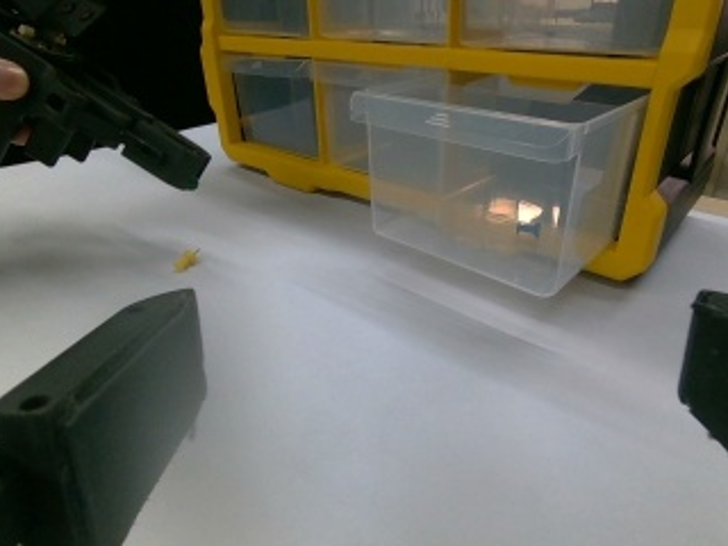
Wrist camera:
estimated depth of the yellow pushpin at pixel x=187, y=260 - 316 millimetres
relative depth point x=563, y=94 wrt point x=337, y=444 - 68 millimetres
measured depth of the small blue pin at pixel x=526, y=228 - 221 millimetres
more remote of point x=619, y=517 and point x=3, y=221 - Point x=3, y=221
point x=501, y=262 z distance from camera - 236 millimetres
